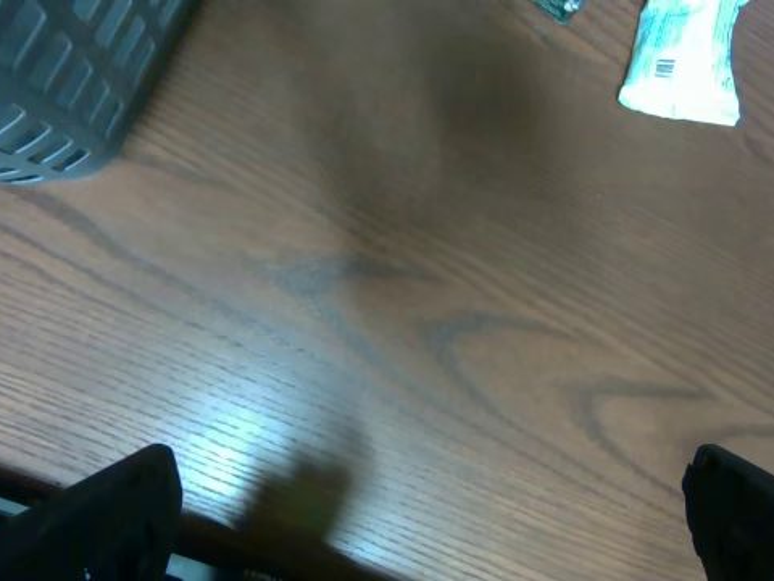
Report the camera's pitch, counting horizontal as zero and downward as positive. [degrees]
82 degrees
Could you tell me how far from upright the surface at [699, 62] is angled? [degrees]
83 degrees
